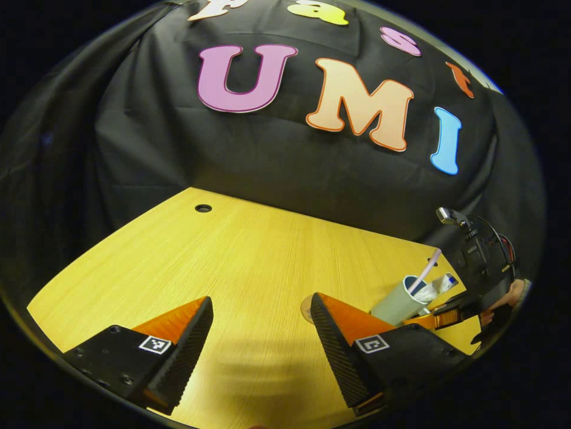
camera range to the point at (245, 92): 0.438 m
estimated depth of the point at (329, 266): 0.435 m
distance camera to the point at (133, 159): 0.492 m
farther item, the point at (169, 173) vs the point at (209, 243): the point at (169, 173)
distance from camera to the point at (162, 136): 0.495 m
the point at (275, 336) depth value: 0.244 m
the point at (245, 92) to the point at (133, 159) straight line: 0.465 m
